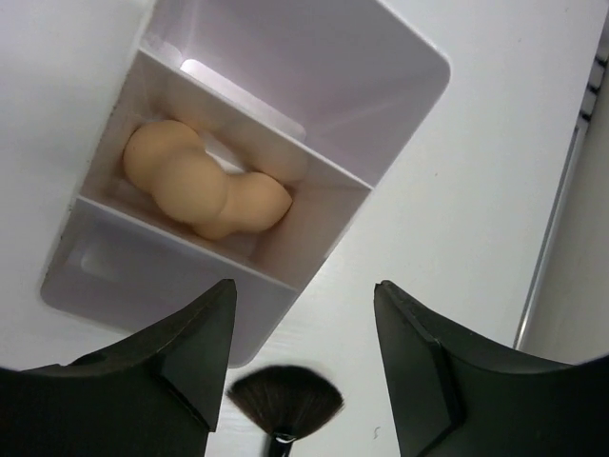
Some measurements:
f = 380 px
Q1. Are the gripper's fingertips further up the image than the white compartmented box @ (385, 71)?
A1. no

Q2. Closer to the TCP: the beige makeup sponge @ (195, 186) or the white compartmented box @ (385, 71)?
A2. the beige makeup sponge

